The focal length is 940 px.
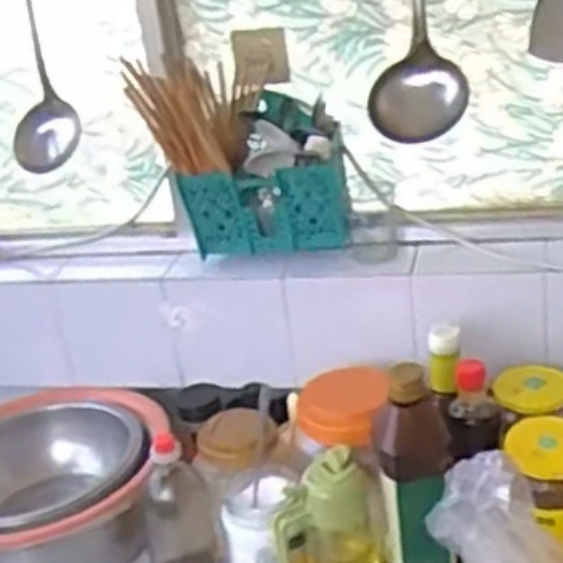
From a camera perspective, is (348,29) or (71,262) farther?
(71,262)

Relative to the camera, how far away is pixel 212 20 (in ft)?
3.533

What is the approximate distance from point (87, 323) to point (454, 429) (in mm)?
480

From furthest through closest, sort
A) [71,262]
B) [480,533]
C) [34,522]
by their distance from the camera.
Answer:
[71,262] → [34,522] → [480,533]

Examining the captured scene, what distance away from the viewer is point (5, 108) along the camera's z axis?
3.815 feet

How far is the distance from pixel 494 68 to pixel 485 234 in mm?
191

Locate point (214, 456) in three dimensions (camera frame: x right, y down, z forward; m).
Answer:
(-0.074, 0.192, 1.043)

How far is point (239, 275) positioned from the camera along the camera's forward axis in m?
1.133

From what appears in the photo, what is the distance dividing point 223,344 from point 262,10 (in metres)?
0.394

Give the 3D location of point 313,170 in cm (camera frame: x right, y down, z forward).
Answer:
(3.6, -12.3, 104.2)

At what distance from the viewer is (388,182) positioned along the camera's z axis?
1.081m

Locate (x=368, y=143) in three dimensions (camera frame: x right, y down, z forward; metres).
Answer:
(0.102, -0.162, 1.093)

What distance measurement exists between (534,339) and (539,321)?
2.1 centimetres

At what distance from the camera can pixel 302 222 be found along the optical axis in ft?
3.489

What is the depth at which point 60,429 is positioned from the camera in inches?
45.07

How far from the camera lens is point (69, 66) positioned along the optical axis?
113.6 centimetres

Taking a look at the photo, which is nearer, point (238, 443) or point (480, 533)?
point (480, 533)

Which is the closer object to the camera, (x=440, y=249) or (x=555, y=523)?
(x=555, y=523)

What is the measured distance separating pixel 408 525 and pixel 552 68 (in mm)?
519

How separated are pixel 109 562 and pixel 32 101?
55.8cm

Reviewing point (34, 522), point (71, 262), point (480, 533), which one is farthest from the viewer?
point (71, 262)

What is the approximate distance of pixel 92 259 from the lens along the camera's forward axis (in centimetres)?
116.8

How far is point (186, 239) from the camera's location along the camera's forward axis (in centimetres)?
114.5
